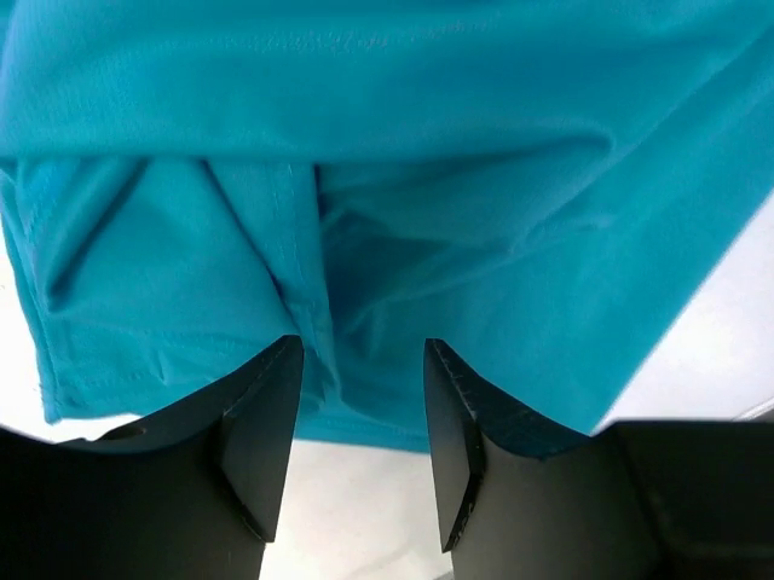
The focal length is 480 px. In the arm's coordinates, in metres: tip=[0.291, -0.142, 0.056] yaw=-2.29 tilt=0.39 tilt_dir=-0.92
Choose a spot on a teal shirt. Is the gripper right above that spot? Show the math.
Teal shirt: at (514, 181)
Spot straight below the gripper: (357, 293)
Offset right in the picture ~ 0.049 m
Offset up in the picture ~ 0.047 m
Picture right, in the arm's axes = (cos(yaw), sin(yaw)) = (cos(-2.29), sin(-2.29)) = (-0.659, -0.752)
Picture up, in the arm's axes = (-sin(yaw), cos(yaw)) = (0.752, -0.659)
Move = offset right * picture right + offset up * picture up = 0.049 * (-0.659, -0.752) + 0.047 * (0.752, -0.659) = (0.003, -0.068) m
Target = tip + move = (0.291, -0.142) + (0.003, -0.068) = (0.294, -0.210) m
Distance to move = sqrt(0.003**2 + (-0.068)**2) = 0.068 m
Lined up (within 0.02 m)? 0.068 >= 0.02, so no
